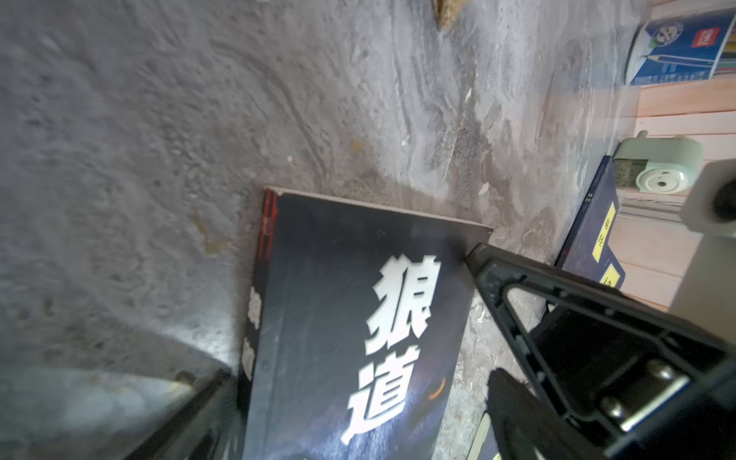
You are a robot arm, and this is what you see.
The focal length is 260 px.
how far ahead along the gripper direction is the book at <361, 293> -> about 0.9 in
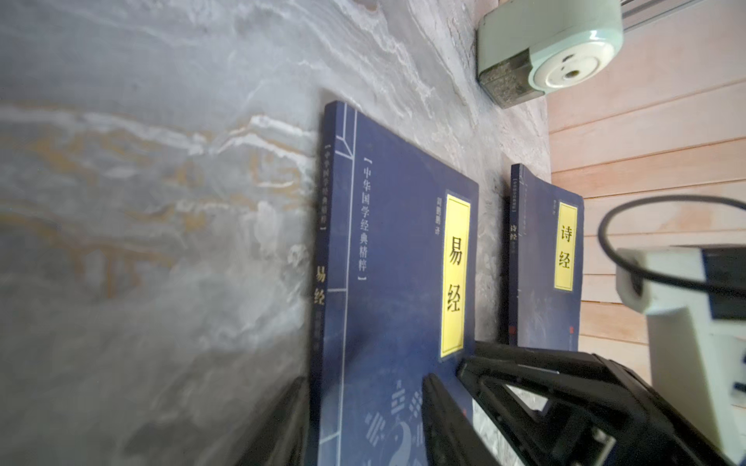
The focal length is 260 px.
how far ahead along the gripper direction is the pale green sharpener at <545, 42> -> about 6.3 in
